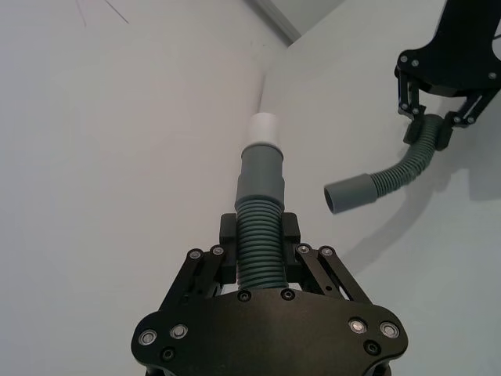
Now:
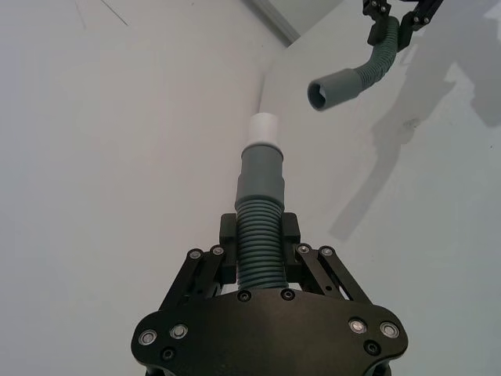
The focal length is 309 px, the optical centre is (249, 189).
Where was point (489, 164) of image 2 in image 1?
[491, 165]
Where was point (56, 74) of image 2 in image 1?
[56, 73]
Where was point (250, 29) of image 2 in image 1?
[251, 28]
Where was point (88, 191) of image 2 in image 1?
[87, 191]
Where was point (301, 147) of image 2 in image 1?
[302, 147]
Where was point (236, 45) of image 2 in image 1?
[236, 45]
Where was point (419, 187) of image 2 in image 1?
[420, 189]
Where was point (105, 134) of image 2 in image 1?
[105, 133]
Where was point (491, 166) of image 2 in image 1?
[492, 168]
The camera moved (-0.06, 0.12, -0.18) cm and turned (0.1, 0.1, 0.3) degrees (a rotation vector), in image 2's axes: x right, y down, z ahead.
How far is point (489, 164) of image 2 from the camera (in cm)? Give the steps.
Match in image 1: (491, 165)
Lens distortion: small
Corrected for the turn = (491, 165) rotated by (-0.1, -0.1, -0.3) degrees = (490, 164)
Parallax in x = 490 - 489 = 1 px, too small to triangulate
Depth ≈ 27.6 cm
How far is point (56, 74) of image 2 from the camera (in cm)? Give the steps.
Match in image 1: (56, 73)
Lens distortion: small
Corrected for the turn = (56, 73) rotated by (-0.1, -0.1, -0.3) degrees = (55, 75)
Parallax in x = 55 - 56 = -1 px, too small to triangulate
Depth ≈ 43.3 cm
